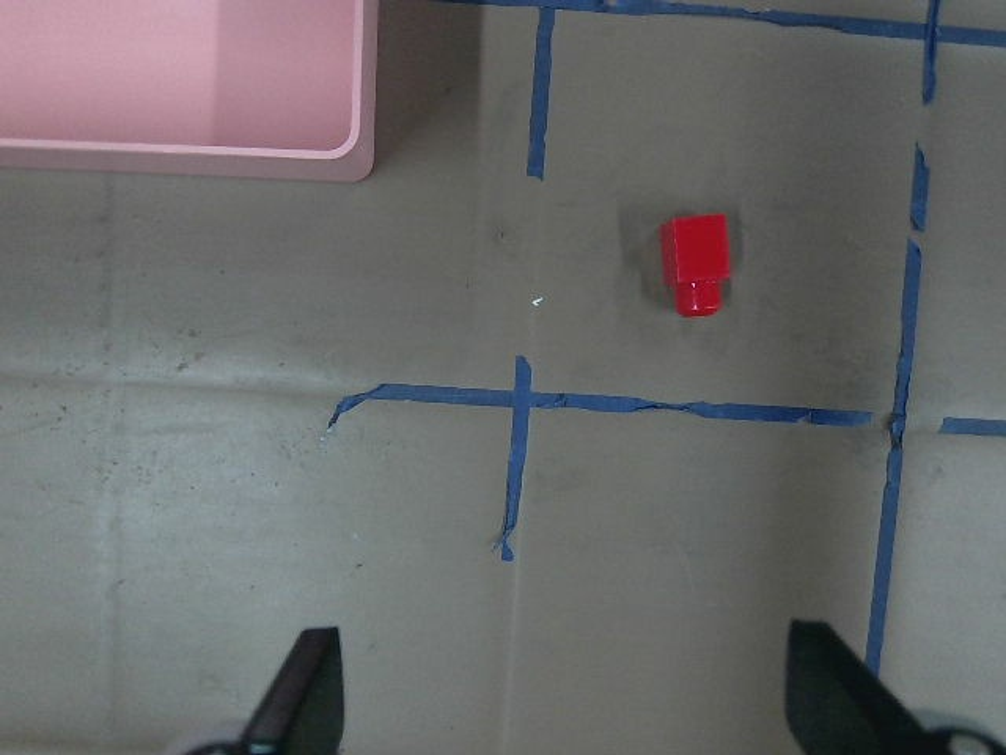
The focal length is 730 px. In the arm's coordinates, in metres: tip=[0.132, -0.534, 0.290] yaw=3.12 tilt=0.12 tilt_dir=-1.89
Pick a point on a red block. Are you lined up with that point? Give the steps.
Red block: pixel (693, 243)
Where the gripper would land: (511, 470)
Gap right in the image ~ 0.104 m
Gap up in the image ~ 0.132 m
Image right, in the arm's axes = (cos(yaw), sin(yaw)) = (cos(3.12), sin(3.12)) = (-1.000, 0.022)
Image up, in the arm's axes = (-sin(yaw), cos(yaw)) = (-0.022, -1.000)
Move = gap right * image right + gap up * image up = 0.104 * (-1.000, 0.022) + 0.132 * (-0.022, -1.000) = (-0.107, -0.130) m
New position = tip + move = (0.132, -0.534) + (-0.107, -0.130) = (0.025, -0.664) m
Length of the move = sqrt((-0.107)**2 + (-0.130)**2) = 0.168 m
Lined up (within 0.02 m)? 0.168 >= 0.02, so no
